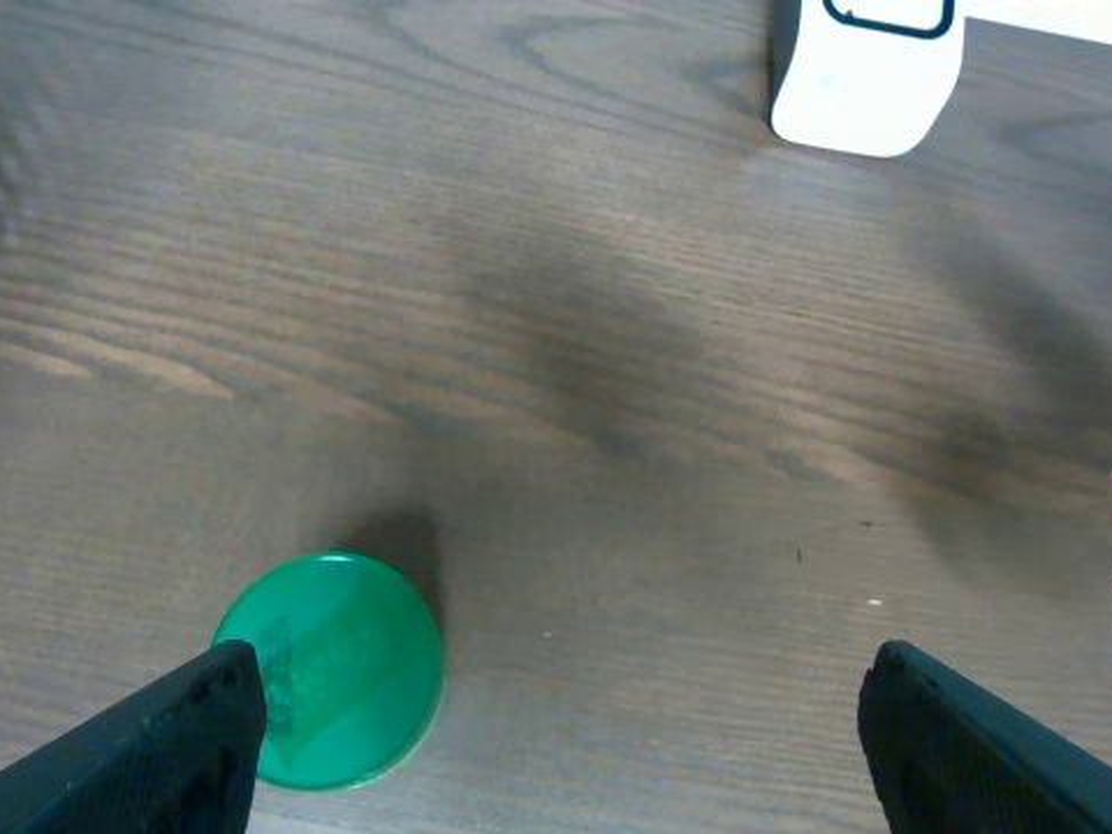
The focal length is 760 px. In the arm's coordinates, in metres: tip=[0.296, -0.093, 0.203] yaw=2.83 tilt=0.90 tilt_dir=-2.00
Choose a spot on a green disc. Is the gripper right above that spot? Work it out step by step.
Green disc: at (332, 617)
Going straight down, the gripper lands at: (470, 738)
Error right in the image ≈ -0.045 m
Error up in the image ≈ 0.029 m
Image right, in the arm's axes = (cos(yaw), sin(yaw)) = (cos(2.83), sin(2.83)) = (-0.952, 0.307)
Image up, in the arm's axes = (-sin(yaw), cos(yaw)) = (-0.307, -0.952)
Move = error right * image right + error up * image up = -0.045 * (-0.952, 0.307) + 0.029 * (-0.307, -0.952) = (0.034, -0.041) m
Target = tip + move = (0.296, -0.093) + (0.034, -0.041) = (0.330, -0.134) m
Length of the move = sqrt(0.034^2 + (-0.041)^2) = 0.053 m
Lined up (within 0.02 m)? 0.053 >= 0.02, so no
